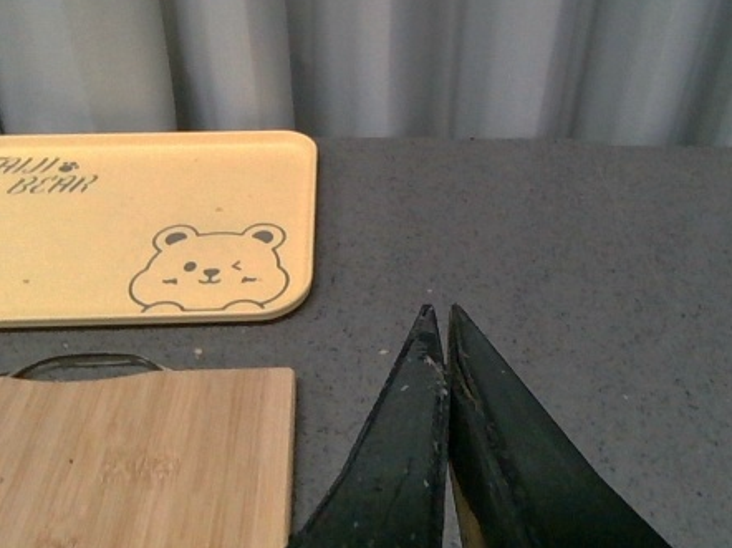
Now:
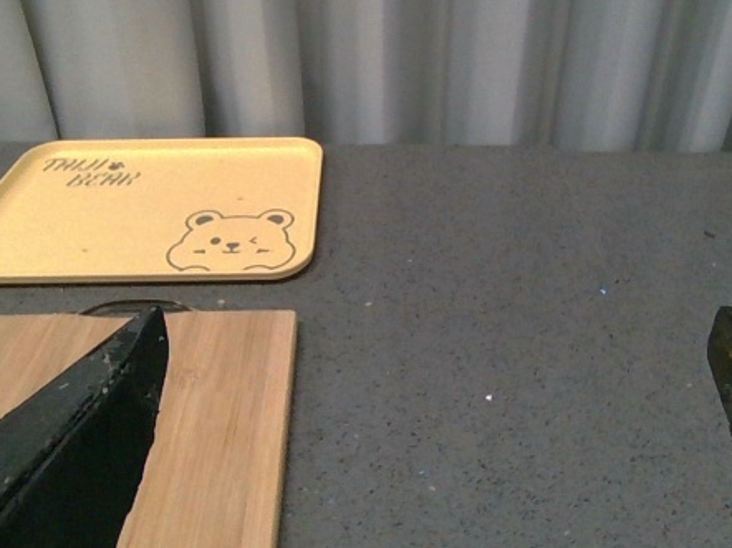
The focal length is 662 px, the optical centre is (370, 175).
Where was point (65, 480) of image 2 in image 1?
on the gripper
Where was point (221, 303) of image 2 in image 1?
[197, 354]
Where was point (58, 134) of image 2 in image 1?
[0, 127]
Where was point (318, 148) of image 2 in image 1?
[311, 143]
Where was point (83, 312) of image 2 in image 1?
[18, 372]
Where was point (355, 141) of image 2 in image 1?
[353, 134]
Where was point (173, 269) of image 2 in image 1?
[136, 306]
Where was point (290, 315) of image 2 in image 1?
[287, 374]
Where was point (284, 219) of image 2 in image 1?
[273, 236]
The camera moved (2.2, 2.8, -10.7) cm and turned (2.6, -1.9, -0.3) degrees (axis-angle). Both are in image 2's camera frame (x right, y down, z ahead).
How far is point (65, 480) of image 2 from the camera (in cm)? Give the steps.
Same point in image 1: it moves with the camera, so can't triangulate
Depth ≈ 7.2 cm
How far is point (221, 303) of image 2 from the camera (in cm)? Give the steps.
Same point in image 1: (197, 354)
Lens distortion: small
Corrected for the turn = (197, 354) rotated by (-2.6, 1.9, 0.3) degrees = (217, 384)
Disparity in y = 384 − 303 = 81 px
Pixels from centre = 384 − 175 = 209 px
Depth = (focal length × move down − pixels from centre × move ahead) ÷ disparity = (662 × 2.8 − 209 × (-10.7)) ÷ 81 = (1853.6 − (-2236.3)) ÷ 81 = 4089.9 ÷ 81 = 50.5 cm
